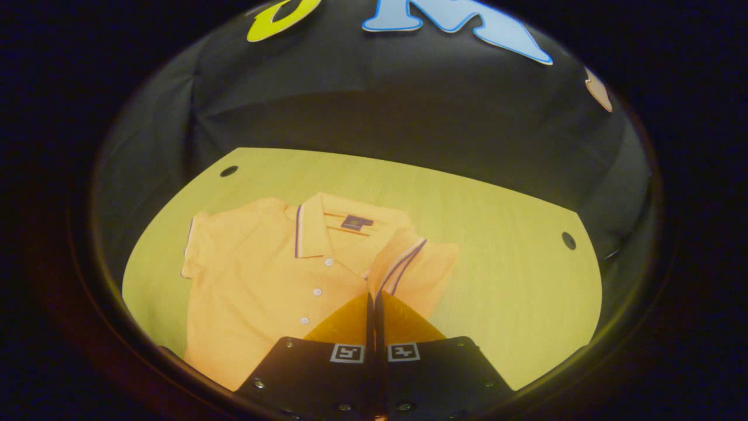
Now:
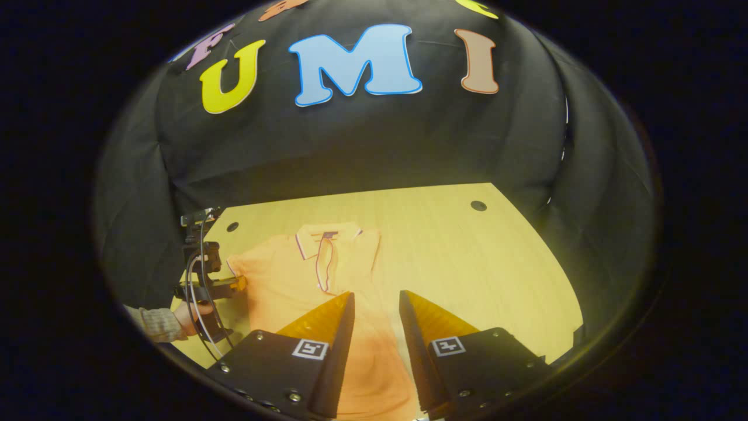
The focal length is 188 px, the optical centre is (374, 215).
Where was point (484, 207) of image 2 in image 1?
[571, 244]
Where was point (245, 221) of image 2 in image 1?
[246, 167]
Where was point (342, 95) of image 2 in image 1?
[437, 28]
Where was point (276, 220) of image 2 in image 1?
[283, 176]
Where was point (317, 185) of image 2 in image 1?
[361, 141]
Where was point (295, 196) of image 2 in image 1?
[325, 151]
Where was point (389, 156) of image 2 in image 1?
[483, 130]
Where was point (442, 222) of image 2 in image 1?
[531, 253]
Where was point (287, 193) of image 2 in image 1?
[315, 144]
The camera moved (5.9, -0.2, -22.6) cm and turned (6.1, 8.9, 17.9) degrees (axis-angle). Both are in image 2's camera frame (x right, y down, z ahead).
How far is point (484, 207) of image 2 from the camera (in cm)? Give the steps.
Same point in image 1: (571, 244)
Lens distortion: too large to triangulate
Depth by eye ≈ 52.3 cm
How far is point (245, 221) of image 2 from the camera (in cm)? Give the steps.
Same point in image 1: (246, 167)
Lens distortion: too large to triangulate
Depth by eye ≈ 57.0 cm
